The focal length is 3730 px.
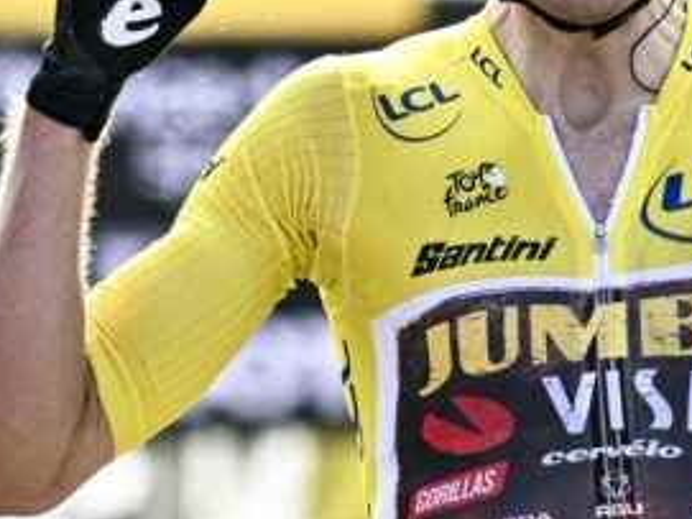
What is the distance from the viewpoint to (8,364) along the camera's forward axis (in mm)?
4394

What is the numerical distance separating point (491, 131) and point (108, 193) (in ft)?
42.4

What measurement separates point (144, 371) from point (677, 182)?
2.29 ft

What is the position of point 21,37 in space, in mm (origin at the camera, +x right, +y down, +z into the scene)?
(-1554, -1067, 17979)

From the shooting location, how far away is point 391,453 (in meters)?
4.60

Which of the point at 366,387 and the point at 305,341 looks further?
the point at 305,341

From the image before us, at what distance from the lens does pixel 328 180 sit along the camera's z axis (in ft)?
15.3

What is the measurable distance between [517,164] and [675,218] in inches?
8.3

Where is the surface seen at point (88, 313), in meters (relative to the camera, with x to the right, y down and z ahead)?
(-0.31, 0.06, 4.54)

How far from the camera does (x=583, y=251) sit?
4.56m

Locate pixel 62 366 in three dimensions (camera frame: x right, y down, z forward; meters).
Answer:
(-0.33, 0.13, 4.42)

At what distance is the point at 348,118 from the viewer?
4.70 meters

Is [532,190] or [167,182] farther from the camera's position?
[167,182]

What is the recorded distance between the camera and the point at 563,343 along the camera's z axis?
4.52 metres

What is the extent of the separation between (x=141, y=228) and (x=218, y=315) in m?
12.9

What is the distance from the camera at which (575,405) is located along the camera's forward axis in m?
4.49

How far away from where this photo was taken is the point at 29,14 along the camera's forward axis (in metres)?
18.0

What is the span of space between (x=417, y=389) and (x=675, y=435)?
0.33 m

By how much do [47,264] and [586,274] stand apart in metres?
0.66

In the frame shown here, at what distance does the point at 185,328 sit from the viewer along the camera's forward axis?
4577 mm

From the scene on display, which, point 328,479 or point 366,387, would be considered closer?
point 366,387
